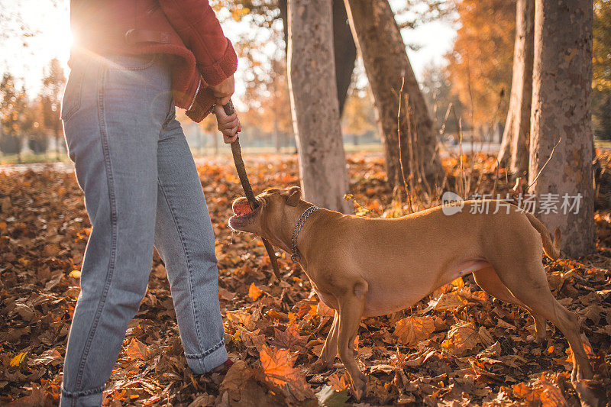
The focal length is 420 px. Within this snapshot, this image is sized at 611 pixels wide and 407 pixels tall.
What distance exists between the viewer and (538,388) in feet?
8.02

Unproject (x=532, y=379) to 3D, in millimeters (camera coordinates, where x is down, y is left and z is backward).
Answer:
(1140, -1469, -2695)

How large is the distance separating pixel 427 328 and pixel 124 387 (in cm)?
221

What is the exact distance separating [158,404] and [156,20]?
2181 mm

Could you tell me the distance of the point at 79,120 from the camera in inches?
76.4

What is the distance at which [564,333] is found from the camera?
2.69 metres

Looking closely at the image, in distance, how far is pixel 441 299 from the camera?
140 inches

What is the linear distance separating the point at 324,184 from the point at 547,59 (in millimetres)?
2713

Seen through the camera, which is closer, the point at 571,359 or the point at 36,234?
the point at 571,359

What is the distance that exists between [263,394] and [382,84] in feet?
19.2

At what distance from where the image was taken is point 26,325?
12.0 feet

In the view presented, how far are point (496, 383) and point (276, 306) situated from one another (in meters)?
1.99

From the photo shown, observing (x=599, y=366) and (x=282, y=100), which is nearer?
(x=599, y=366)

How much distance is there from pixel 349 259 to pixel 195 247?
0.97m

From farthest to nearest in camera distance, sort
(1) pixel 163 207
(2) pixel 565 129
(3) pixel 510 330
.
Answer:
1. (2) pixel 565 129
2. (3) pixel 510 330
3. (1) pixel 163 207

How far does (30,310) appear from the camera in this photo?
378 cm

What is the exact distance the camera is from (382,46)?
23.1 ft

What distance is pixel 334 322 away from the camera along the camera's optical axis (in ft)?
9.75

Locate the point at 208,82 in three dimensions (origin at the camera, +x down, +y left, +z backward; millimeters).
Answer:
(-685, 553, -2367)

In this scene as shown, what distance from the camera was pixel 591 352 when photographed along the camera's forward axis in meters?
2.75

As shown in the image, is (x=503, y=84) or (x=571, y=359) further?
(x=503, y=84)

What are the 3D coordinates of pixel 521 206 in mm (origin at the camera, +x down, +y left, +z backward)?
(34, -2416, -4668)

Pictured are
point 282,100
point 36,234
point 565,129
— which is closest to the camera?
point 565,129
